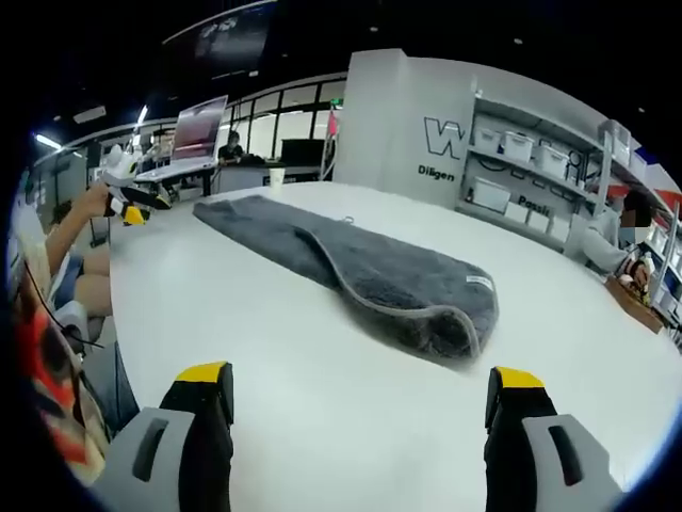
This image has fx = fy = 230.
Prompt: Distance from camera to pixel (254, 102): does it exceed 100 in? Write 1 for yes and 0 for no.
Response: 1

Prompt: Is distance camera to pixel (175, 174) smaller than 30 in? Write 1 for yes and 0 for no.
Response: 1

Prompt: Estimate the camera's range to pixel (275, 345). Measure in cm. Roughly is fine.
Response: 19 cm from the camera.

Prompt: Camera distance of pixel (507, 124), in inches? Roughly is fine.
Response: It's 67 in away.

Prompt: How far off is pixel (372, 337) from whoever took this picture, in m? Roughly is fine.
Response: About 0.21 m from the camera.

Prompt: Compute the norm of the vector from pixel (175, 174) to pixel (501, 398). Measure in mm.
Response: About 772 mm.

